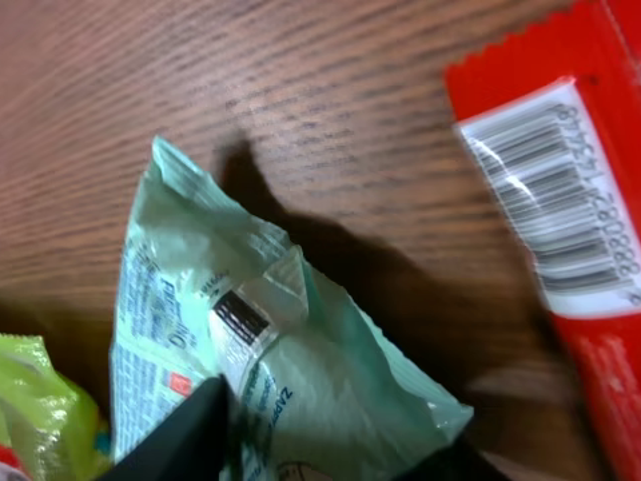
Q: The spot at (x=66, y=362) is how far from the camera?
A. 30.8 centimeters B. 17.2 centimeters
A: B. 17.2 centimeters
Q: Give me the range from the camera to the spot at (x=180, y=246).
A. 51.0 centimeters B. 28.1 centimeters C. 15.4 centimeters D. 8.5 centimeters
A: D. 8.5 centimeters
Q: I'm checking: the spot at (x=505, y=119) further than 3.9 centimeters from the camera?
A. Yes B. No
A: A. Yes
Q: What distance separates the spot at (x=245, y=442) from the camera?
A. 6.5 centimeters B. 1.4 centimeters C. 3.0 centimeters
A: A. 6.5 centimeters
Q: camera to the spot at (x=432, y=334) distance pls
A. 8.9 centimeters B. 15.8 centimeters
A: A. 8.9 centimeters
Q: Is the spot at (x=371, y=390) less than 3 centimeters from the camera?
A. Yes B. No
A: B. No
